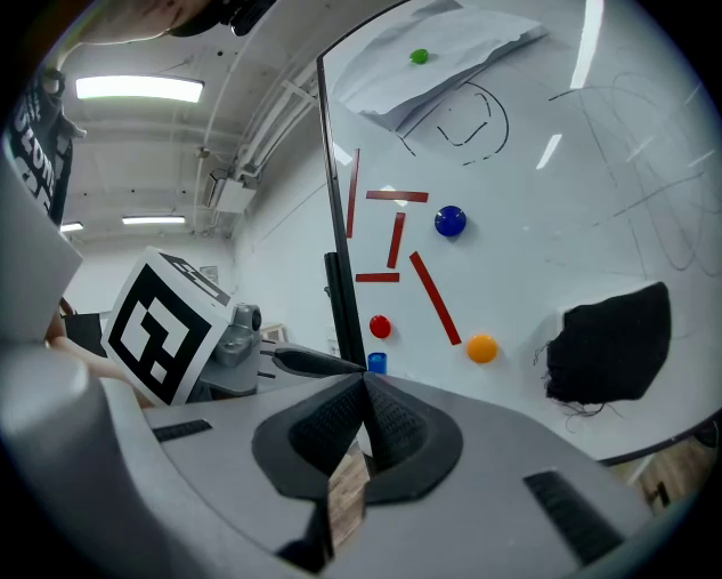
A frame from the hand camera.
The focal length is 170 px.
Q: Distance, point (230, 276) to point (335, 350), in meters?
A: The estimated distance from point (335, 350) to point (230, 276) is 4.09 m.
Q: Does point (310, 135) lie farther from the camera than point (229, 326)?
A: yes
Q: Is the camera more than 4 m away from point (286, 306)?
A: no
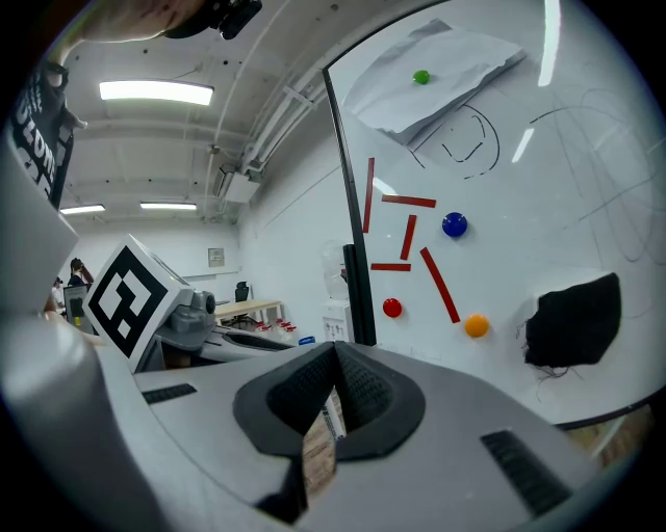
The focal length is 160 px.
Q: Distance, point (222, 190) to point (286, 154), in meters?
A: The estimated distance from point (286, 154) to point (222, 190) is 1.46 m.
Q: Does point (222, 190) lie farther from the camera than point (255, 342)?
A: yes
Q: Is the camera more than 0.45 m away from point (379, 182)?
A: no
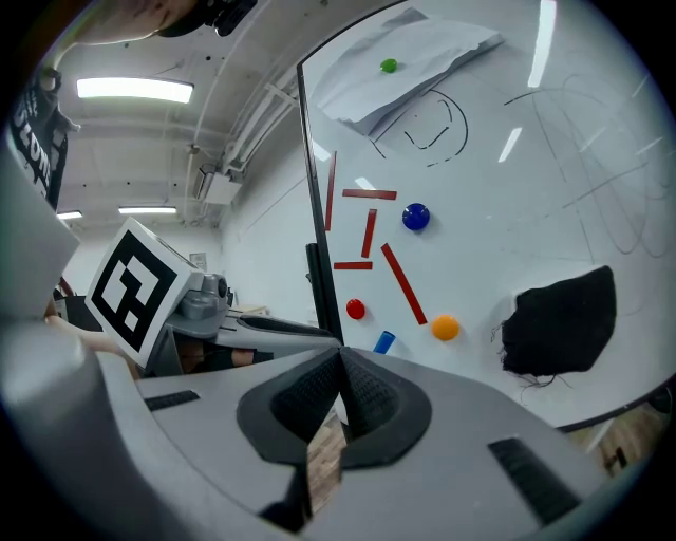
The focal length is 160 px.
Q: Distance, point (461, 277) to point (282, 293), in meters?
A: The estimated distance from point (282, 293) to point (461, 277) is 2.05 m.
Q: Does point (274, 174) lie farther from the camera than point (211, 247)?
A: no
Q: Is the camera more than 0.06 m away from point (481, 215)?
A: yes
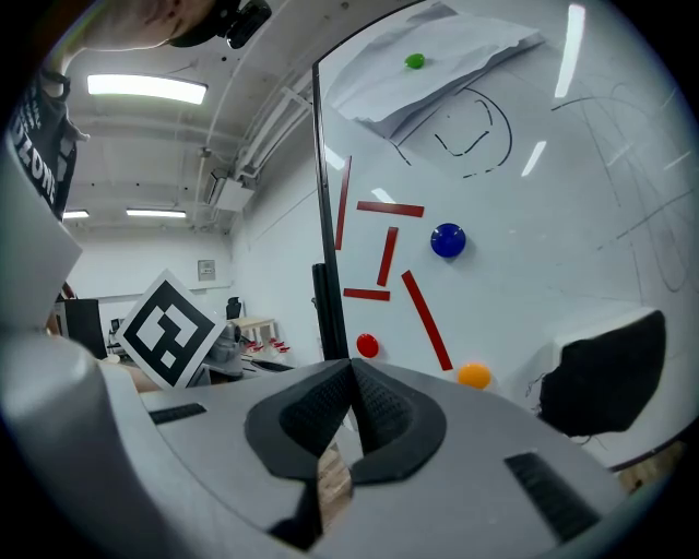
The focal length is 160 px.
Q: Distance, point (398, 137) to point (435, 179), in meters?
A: The estimated distance from point (435, 179) to point (398, 137) is 0.07 m.
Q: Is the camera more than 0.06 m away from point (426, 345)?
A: yes
